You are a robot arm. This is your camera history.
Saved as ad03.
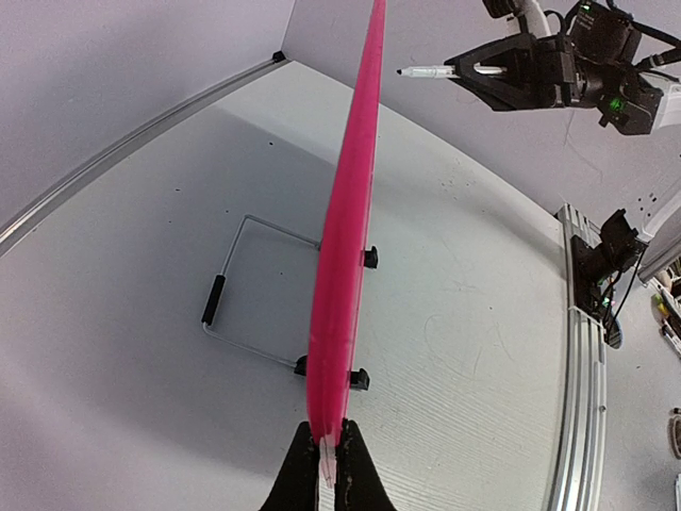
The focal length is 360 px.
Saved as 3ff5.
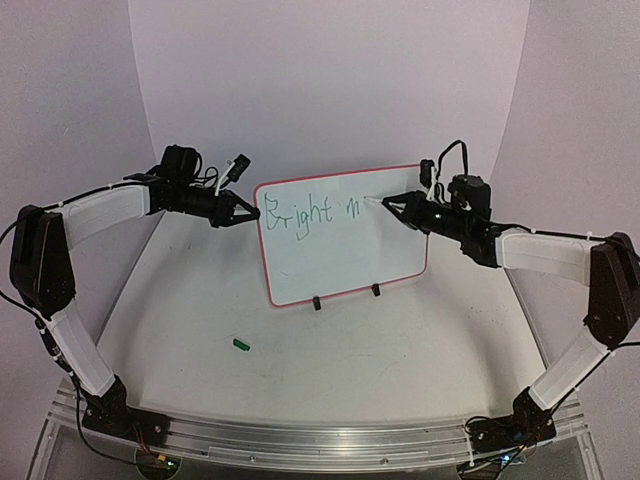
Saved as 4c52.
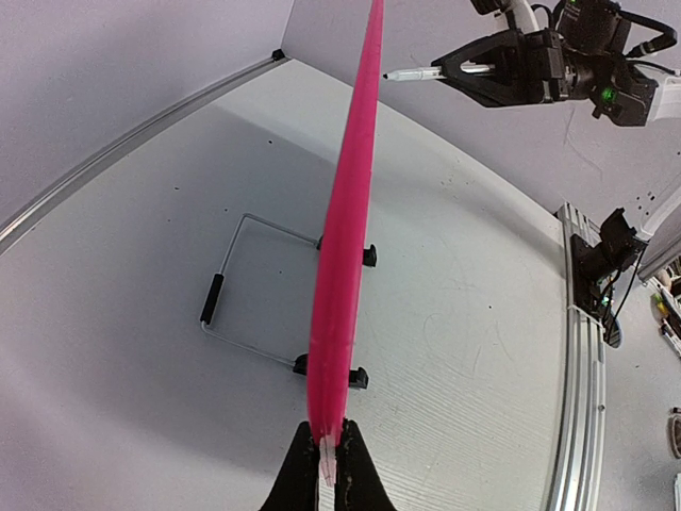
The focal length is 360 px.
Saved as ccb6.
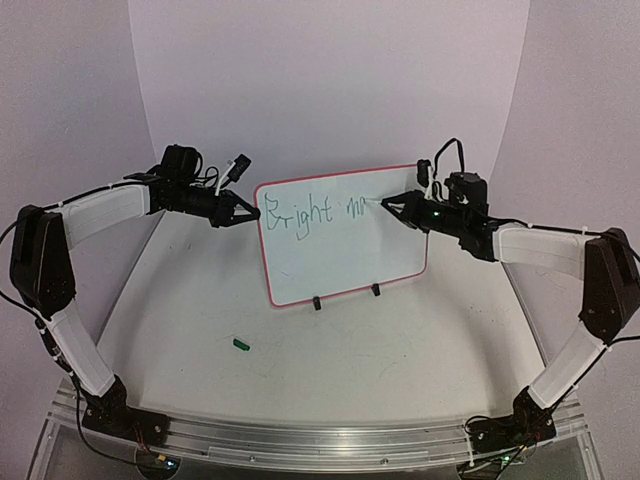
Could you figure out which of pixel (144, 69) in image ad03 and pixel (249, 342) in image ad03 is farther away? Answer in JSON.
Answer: {"estimate": "pixel (144, 69) in image ad03"}
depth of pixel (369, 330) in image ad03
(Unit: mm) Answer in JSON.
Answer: {"estimate_mm": 398}
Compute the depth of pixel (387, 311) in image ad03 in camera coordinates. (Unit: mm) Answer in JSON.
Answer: {"estimate_mm": 421}
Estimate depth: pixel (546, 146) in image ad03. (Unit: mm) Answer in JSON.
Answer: {"estimate_mm": 659}
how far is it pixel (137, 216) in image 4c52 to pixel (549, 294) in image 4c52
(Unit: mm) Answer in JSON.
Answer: {"estimate_mm": 631}
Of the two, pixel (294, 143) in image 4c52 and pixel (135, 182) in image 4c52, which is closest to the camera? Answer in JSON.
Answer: {"estimate": "pixel (135, 182) in image 4c52"}
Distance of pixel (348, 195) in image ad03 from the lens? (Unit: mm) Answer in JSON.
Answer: {"estimate_mm": 64}
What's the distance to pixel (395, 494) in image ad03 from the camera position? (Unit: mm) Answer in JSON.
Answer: {"estimate_mm": 292}
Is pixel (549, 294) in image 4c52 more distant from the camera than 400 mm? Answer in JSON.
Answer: {"estimate": true}
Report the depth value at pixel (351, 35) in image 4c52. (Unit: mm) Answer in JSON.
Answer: {"estimate_mm": 695}
